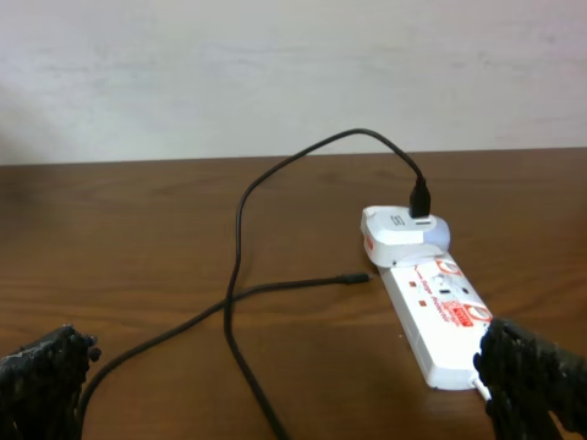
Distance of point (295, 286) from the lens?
356 mm

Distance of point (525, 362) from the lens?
82 mm

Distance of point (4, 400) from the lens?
65 mm

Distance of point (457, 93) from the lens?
581 mm

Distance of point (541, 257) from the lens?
392 mm

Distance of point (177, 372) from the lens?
279 mm

